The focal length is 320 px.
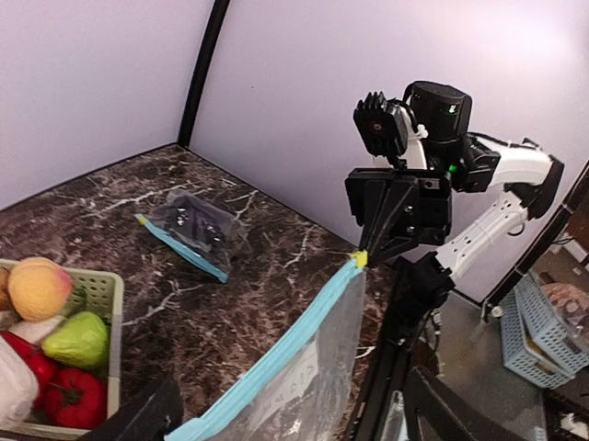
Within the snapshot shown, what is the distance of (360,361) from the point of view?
48.6cm

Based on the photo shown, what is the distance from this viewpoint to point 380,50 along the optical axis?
2.027ft

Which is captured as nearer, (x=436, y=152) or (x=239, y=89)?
(x=436, y=152)

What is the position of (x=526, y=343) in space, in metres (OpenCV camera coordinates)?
(0.544, 0.275, 0.535)

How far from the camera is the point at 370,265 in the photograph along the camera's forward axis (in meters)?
0.233

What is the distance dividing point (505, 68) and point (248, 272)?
0.688 m

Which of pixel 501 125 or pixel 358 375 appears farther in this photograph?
pixel 501 125

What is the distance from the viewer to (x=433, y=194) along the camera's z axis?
0.872 feet

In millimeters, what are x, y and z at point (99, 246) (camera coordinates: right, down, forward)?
(-325, 43, 484)

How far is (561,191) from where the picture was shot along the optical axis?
53.8cm

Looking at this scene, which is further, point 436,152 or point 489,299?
point 489,299

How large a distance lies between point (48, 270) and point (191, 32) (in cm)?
70.3

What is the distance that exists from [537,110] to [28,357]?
93.8 centimetres

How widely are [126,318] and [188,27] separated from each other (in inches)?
27.78

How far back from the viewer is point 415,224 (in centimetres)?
26.8

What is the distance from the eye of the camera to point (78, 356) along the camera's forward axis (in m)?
0.266

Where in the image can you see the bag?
(304, 387)

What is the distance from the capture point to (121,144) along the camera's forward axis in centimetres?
71.9
